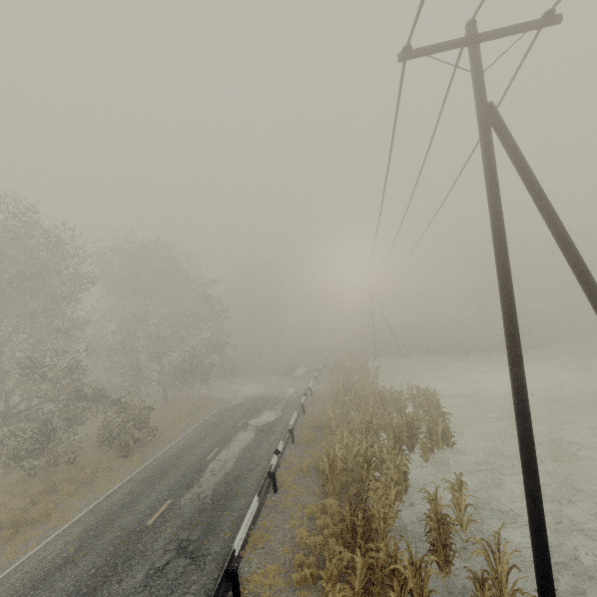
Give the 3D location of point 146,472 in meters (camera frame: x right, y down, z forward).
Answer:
(-7.61, 8.74, 15.80)

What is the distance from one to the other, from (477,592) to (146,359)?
29.0 meters

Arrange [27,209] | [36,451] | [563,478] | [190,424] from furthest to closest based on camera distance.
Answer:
[190,424]
[27,209]
[36,451]
[563,478]

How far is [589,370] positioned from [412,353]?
71.0 feet

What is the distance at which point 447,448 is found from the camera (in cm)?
1530

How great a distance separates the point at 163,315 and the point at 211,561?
80.2 feet

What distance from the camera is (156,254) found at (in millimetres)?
28727

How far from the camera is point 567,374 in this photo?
2617cm

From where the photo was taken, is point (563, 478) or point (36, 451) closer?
point (563, 478)

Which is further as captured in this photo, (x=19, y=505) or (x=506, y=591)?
(x=19, y=505)

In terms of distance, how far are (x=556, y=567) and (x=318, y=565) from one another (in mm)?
6157

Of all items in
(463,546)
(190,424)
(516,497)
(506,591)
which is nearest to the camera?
(506,591)

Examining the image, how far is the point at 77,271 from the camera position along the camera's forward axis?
19564mm

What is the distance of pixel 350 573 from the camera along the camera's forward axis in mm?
8322

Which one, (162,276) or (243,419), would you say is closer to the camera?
(243,419)

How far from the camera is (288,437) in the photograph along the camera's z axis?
60.3 ft

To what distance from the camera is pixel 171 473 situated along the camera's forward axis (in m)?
15.2
